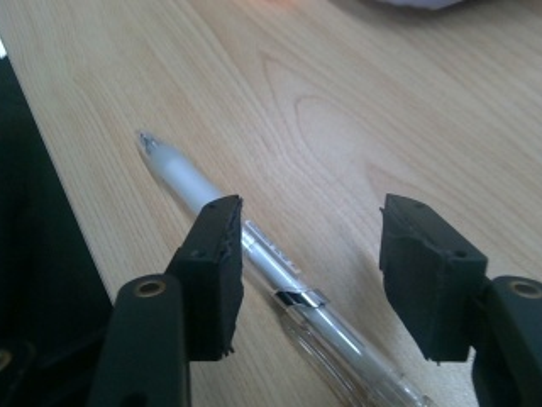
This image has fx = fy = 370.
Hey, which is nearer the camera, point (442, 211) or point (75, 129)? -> Point (442, 211).
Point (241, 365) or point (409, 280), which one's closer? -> Point (409, 280).
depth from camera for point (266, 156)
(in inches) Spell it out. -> Six inches.
